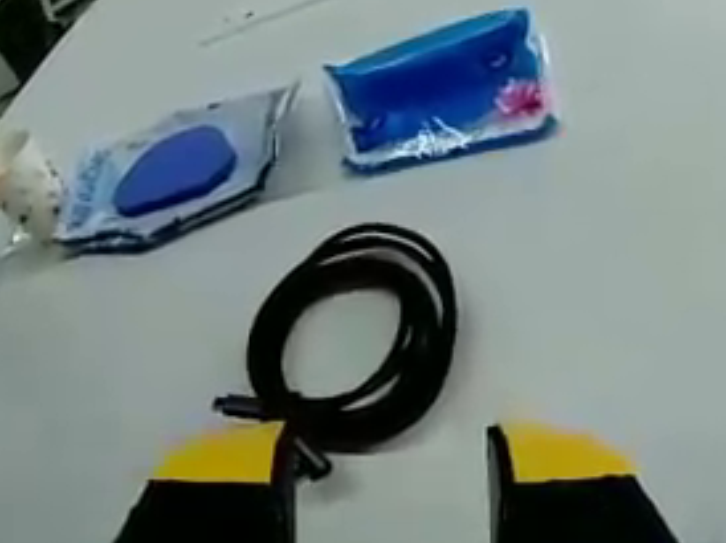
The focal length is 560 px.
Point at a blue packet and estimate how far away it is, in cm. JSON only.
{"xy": [441, 86], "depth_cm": 34.0}
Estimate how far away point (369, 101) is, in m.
0.347
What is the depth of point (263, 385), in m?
0.243
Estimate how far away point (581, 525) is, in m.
0.071
